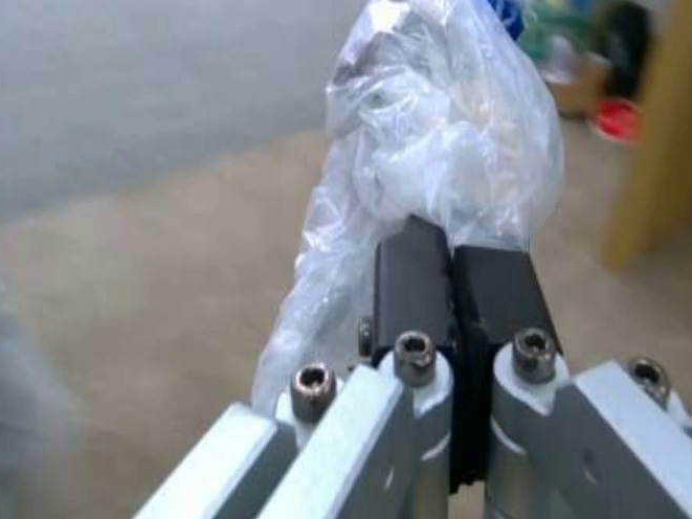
Which one is less deep in the scene, the spot at pixel x=585, y=36 or the spot at pixel x=682, y=28? spot at pixel x=682, y=28
Check whether the spot at pixel x=544, y=249 lies at a greater depth than the spot at pixel x=87, y=510. yes
When you look at this picture and think about how far things are from the camera, which would you say is nearer, the spot at pixel x=179, y=370 or the spot at pixel x=9, y=15? spot at pixel x=179, y=370
Find the real distance, not the image one, between the spot at pixel x=9, y=15 and the spot at pixel x=179, y=370. Give it in meters. Number only. 1.255
